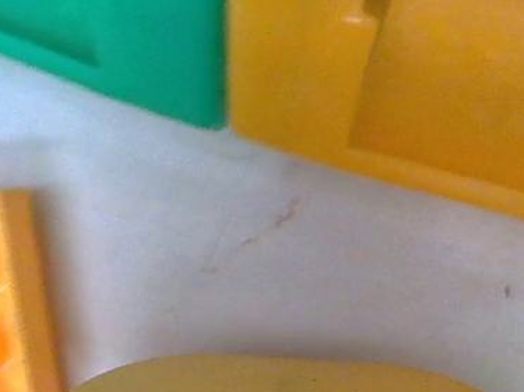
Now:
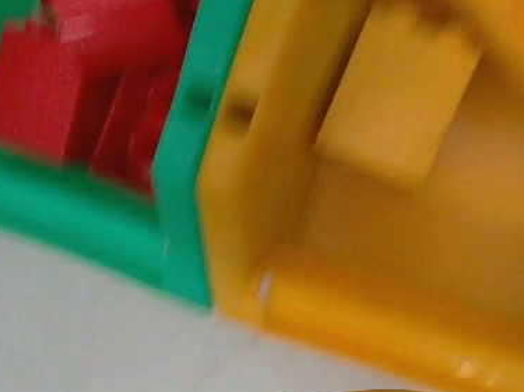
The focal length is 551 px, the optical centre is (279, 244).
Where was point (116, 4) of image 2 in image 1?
out of view
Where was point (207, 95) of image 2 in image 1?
out of view
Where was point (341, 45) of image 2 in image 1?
out of view
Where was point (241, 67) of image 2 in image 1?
out of view
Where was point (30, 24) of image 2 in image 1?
out of view
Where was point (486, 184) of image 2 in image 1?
out of view
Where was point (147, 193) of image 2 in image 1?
out of view
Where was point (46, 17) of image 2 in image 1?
out of view
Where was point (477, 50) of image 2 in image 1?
out of view
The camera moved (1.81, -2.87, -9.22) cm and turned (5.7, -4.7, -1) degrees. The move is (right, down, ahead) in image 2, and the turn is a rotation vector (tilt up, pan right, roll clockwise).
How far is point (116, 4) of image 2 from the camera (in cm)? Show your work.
In image 1: out of view, so can't triangulate
Depth by eye: about 15.0 cm
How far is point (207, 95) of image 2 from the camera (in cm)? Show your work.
In image 1: out of view, so can't triangulate
Depth by eye: about 11.3 cm
